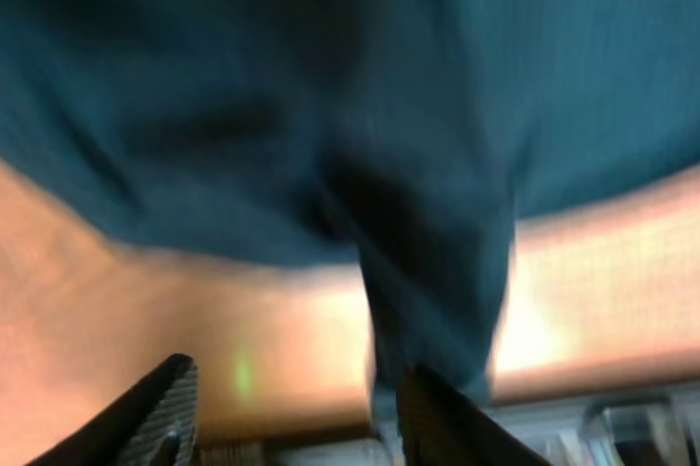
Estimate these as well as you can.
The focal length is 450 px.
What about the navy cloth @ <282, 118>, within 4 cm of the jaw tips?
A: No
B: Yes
A

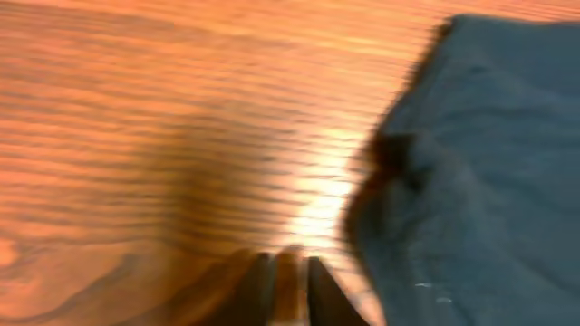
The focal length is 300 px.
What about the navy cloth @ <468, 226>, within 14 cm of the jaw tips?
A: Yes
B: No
A

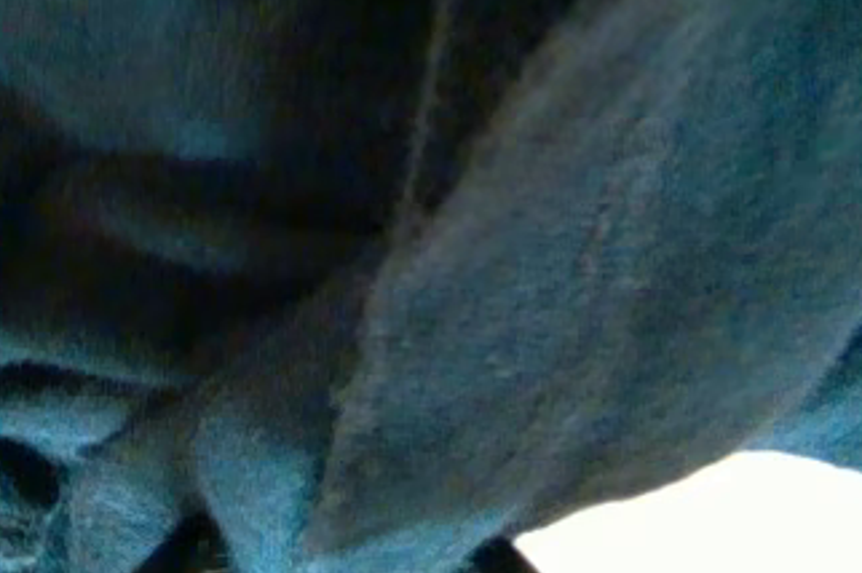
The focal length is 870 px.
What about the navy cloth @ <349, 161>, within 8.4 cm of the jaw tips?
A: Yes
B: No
A

